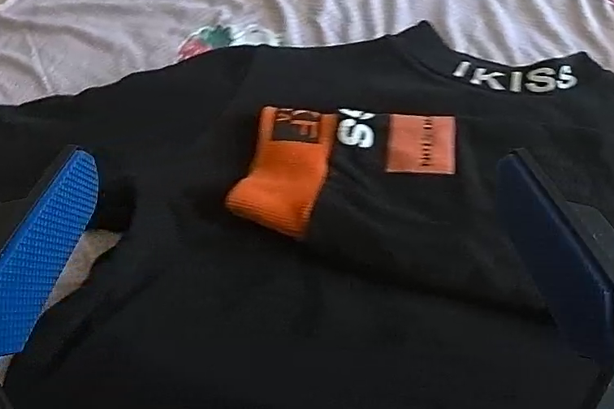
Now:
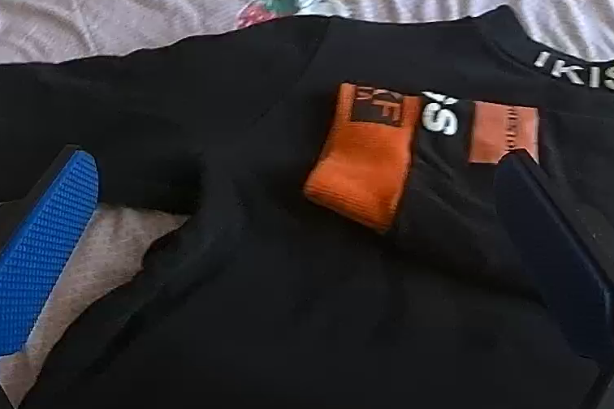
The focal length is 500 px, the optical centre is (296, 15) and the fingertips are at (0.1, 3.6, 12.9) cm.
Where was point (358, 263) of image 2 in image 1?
[276, 267]
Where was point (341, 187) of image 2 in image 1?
[259, 201]
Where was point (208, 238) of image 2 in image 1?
[143, 251]
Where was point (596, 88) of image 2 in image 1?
[517, 92]
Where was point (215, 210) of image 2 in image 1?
[149, 227]
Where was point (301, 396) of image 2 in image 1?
[224, 387]
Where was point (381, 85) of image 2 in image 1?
[301, 106]
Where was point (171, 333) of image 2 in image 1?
[112, 335]
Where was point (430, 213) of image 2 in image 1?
[341, 220]
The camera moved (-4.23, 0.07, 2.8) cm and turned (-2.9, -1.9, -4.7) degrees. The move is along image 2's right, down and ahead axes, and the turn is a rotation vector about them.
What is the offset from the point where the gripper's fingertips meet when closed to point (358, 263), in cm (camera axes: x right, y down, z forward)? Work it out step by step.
In image 1: (276, 267)
Lens distortion: too large to triangulate
Estimated depth ≈ 22.1 cm
Right of the camera ≈ 3.0 cm
Down from the camera ≈ 12.1 cm
Offset = (right, down, depth) − fingertips = (3.0, 12.1, 22.1) − (0.1, 3.6, 12.9) = (2.9, 8.5, 9.2) cm
Is that point where the fingertips would close? no
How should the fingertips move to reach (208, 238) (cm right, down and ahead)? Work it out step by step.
In image 1: (143, 251)
Lens distortion: too large to triangulate
Estimated depth ≈ 21.9 cm
Right of the camera ≈ -4.2 cm
Down from the camera ≈ 10.6 cm
Offset = (right, down, depth) − fingertips = (-4.2, 10.6, 21.9) − (0.1, 3.6, 12.9) = (-4.3, 7.0, 9.0) cm
Is that point where the fingertips would close? no
